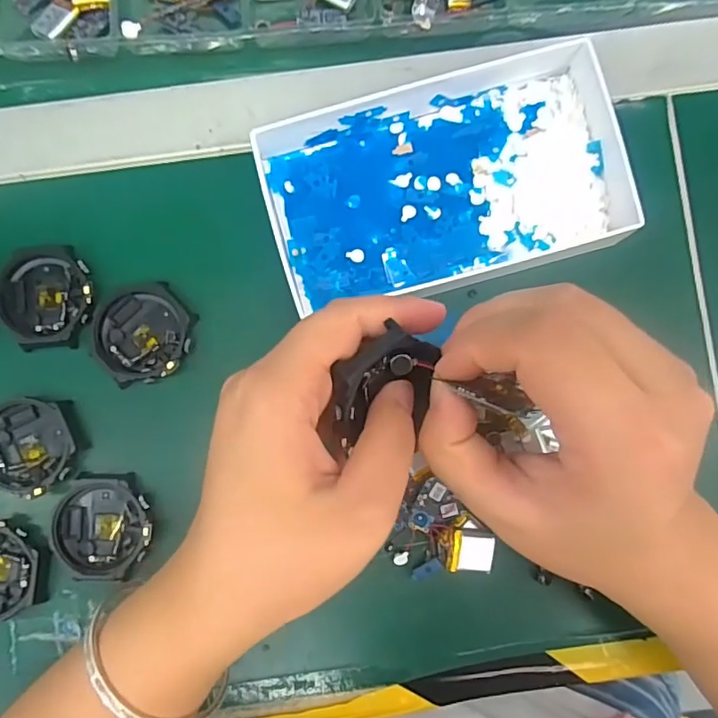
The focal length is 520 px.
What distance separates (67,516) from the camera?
0.255 m

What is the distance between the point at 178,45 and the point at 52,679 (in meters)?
0.322

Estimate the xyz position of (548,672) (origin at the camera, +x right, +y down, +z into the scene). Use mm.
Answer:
(97, 161, 257)

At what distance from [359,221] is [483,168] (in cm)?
7.1

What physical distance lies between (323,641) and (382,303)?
0.254 metres

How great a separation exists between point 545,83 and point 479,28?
47 mm

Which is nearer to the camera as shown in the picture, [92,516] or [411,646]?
[92,516]

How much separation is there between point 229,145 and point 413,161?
99 millimetres

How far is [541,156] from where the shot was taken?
11.44 inches

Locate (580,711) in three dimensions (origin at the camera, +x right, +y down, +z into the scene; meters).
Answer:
(0.161, 0.258, 0.364)

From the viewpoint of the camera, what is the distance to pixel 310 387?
6.48 inches

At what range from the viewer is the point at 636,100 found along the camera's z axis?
1.007ft

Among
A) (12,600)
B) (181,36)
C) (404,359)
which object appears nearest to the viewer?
(404,359)

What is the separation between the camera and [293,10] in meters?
0.310

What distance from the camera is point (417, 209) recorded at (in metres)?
0.288

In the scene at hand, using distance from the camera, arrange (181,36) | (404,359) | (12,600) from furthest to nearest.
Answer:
(181,36), (12,600), (404,359)

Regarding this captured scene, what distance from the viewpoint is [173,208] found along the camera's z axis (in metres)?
0.292

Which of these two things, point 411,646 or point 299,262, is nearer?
point 299,262

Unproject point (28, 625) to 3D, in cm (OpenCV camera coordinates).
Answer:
(-17.2, 13.8, 24.8)

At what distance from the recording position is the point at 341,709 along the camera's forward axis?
0.810ft

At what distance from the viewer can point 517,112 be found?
297 millimetres

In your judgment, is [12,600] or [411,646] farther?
[411,646]

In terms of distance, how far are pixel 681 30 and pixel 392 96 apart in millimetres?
168
